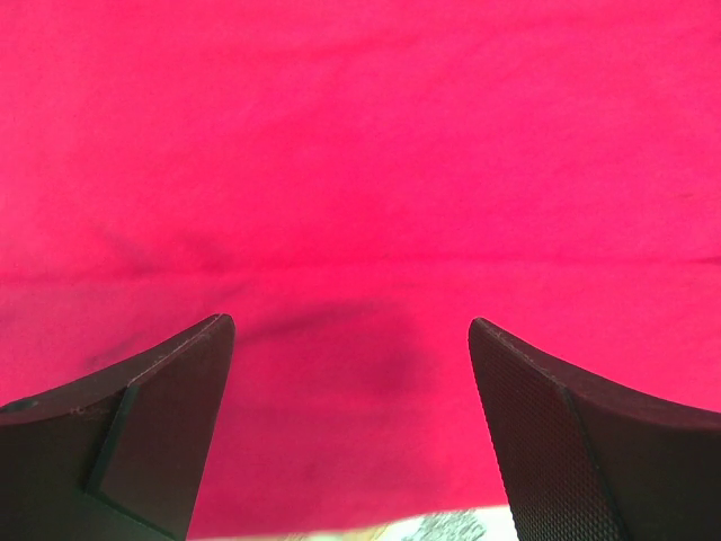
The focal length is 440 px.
* **the surface at (67,340) observed depth:** 176 millimeters
* **depth reading for the flat crimson t-shirt located at (361,147):** 181 millimeters
* **camera-to-surface at (655,170) distance:** 195 millimeters
* **the surface at (116,197) depth value:** 174 millimeters
